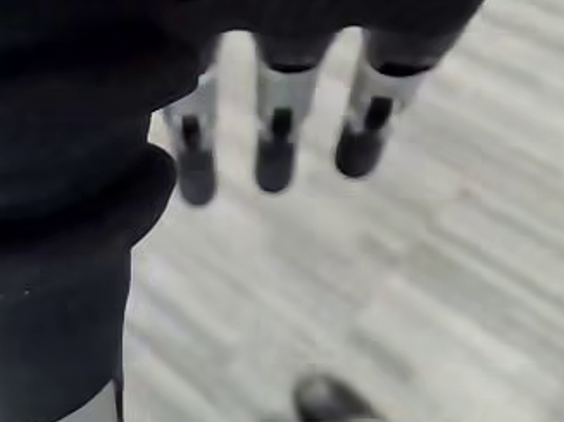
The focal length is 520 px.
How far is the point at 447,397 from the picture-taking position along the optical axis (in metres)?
0.57

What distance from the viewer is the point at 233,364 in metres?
0.61

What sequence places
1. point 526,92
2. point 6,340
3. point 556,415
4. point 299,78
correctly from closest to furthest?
point 6,340, point 299,78, point 556,415, point 526,92

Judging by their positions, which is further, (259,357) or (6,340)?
(259,357)

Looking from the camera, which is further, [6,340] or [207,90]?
[207,90]

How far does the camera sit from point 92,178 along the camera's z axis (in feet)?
0.19

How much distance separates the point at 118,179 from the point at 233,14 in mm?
29

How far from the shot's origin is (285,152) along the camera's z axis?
0.20 metres

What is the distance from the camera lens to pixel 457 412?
0.56m

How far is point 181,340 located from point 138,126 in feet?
1.96

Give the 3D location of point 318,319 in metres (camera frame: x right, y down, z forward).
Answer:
(0.043, 0.129, 0.614)

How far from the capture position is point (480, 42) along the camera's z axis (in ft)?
2.33

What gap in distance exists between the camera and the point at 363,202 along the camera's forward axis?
0.66m

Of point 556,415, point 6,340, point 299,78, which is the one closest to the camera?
point 6,340

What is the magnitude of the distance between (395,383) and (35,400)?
1.852 ft

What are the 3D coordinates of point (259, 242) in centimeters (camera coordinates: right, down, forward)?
(-2.8, 4.0, 65.4)

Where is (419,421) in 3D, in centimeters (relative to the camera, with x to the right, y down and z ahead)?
(15.0, 22.9, 56.5)

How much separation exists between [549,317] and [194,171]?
544 mm

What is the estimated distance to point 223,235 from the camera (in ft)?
2.17

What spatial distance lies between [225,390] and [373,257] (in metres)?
0.24

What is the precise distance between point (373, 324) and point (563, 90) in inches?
14.64

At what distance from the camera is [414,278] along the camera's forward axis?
2.033 ft

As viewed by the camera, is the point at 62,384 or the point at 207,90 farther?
the point at 207,90
